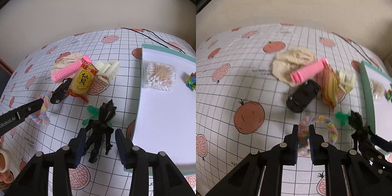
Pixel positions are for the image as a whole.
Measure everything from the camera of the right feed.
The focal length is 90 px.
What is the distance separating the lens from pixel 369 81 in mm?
201

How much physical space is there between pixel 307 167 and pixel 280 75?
0.190 meters

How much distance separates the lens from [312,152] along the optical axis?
69 millimetres

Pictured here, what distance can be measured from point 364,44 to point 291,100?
55.4cm

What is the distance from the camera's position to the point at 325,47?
0.276 meters

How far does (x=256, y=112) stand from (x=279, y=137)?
6.7 cm

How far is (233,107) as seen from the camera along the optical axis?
0.169 meters

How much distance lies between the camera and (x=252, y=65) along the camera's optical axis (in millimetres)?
217

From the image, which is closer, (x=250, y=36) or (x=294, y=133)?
(x=294, y=133)

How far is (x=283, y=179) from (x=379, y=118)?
0.962ft

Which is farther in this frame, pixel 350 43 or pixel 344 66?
pixel 350 43

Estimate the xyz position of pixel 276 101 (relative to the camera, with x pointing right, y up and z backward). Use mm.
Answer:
(-35, -7, -181)

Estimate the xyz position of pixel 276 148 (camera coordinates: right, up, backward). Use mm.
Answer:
(-16, -43, -70)

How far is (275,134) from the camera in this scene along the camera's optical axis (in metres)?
0.155

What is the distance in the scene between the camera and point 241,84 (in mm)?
192

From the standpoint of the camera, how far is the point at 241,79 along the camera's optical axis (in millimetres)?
198

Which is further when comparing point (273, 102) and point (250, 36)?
point (250, 36)
